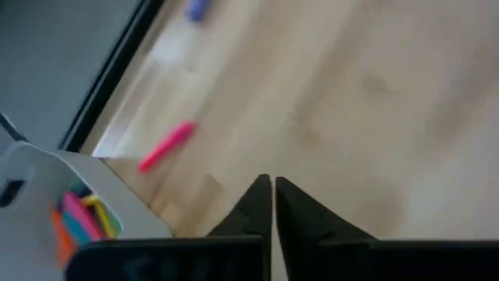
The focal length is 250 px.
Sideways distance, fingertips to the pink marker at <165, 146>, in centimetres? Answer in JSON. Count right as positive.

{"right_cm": -11.0}

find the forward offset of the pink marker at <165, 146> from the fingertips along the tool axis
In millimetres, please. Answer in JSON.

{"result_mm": 175}

